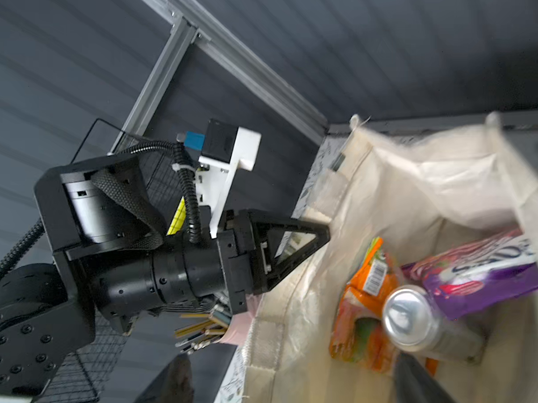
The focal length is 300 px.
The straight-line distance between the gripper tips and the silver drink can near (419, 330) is 21.0cm.
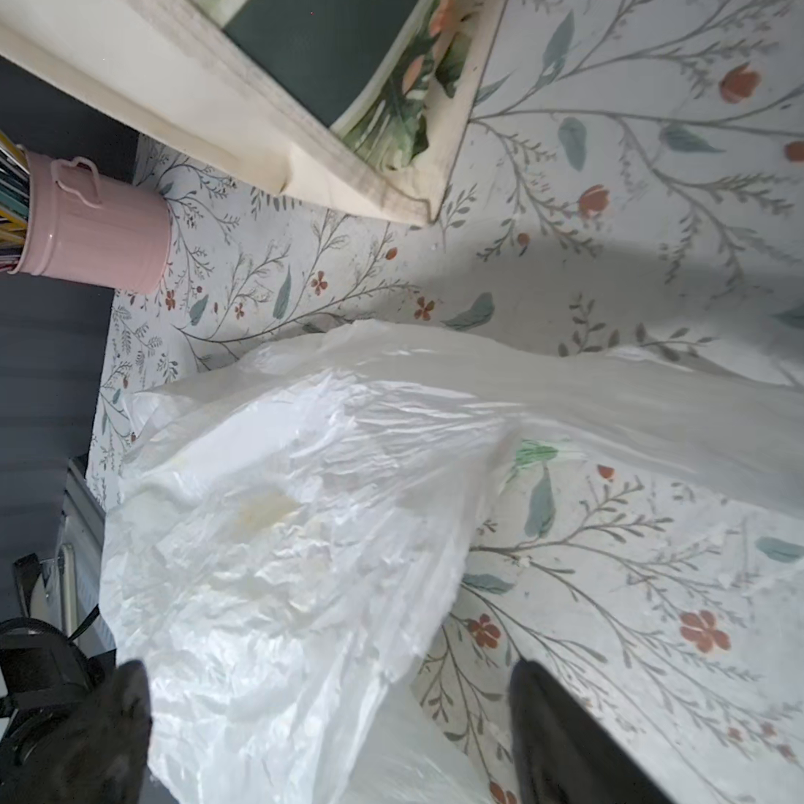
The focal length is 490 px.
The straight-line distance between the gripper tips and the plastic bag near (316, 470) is 8.2cm.
